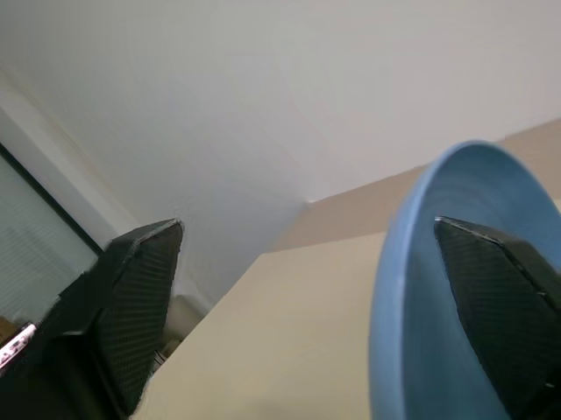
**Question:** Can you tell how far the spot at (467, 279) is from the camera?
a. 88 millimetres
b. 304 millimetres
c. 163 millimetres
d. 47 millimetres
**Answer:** a

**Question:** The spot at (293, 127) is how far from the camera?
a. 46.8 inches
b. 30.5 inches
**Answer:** b

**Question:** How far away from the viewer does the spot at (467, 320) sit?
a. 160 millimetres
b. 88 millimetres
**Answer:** b

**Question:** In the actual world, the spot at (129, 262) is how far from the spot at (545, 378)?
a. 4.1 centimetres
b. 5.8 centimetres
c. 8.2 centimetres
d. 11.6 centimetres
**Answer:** c

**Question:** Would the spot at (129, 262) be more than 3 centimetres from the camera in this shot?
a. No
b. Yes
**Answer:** b

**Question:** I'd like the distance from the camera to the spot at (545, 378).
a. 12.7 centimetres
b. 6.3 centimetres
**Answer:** b

